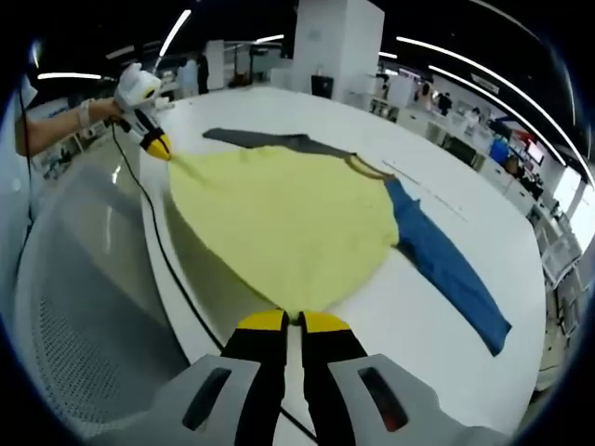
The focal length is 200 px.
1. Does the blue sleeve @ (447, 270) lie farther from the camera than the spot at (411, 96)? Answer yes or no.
no
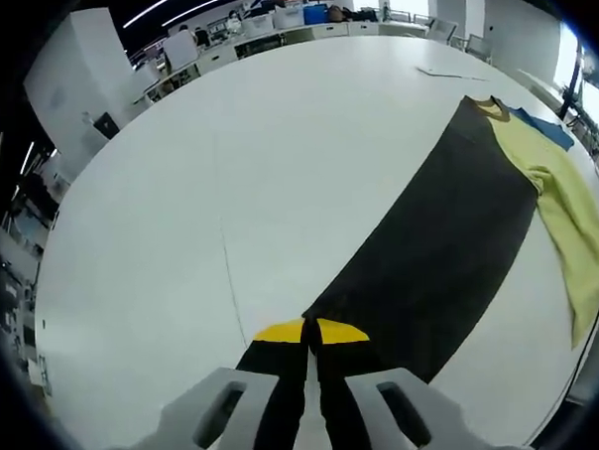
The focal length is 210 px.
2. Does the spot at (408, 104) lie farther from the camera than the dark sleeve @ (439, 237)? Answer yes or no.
yes
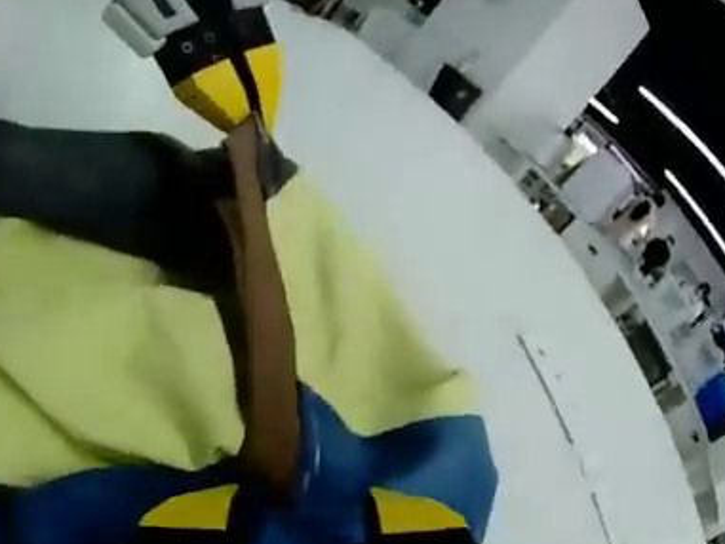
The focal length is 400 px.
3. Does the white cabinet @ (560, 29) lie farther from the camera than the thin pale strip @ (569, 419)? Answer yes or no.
yes
